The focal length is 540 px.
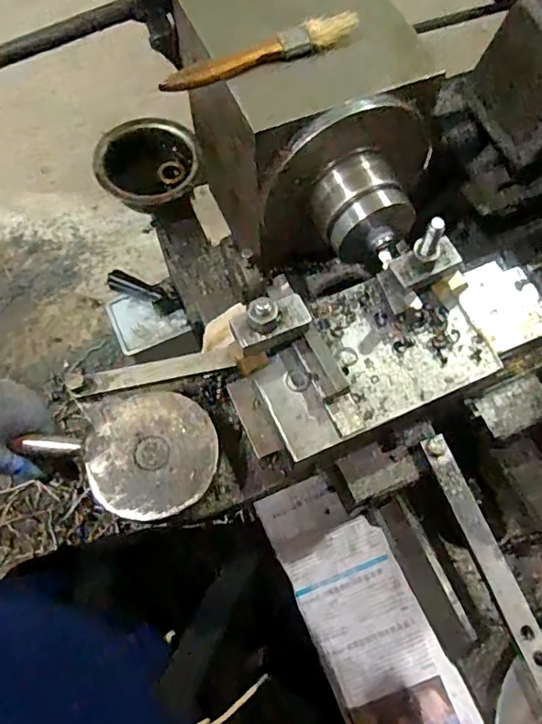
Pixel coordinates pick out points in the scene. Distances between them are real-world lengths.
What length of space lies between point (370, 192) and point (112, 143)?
16.79 inches

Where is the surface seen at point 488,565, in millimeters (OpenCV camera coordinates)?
(162, 151, 395)

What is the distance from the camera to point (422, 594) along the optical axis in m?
0.419

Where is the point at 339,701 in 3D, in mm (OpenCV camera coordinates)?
(62, 306, 478)

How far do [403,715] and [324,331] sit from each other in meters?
0.337

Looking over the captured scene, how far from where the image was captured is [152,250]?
4.868ft

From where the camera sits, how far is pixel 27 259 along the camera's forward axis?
1.543 metres

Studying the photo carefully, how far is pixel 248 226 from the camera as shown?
1.787 ft

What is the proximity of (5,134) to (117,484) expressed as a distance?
63.77 inches

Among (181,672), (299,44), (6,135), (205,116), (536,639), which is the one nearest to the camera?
(536,639)

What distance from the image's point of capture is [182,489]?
0.399m

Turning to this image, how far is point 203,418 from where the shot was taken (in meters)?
0.422

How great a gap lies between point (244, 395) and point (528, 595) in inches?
11.20

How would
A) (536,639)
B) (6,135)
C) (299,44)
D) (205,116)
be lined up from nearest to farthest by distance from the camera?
1. (536,639)
2. (299,44)
3. (205,116)
4. (6,135)

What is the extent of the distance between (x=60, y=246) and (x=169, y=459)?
1.328m

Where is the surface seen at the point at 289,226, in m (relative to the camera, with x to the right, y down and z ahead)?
(0.016, -0.120, 0.484)

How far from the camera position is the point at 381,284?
0.428 m

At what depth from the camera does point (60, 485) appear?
1261mm

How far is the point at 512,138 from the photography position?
1.839 feet

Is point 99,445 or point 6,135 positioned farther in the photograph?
point 6,135

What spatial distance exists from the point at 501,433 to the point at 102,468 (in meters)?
0.321

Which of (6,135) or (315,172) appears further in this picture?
(6,135)
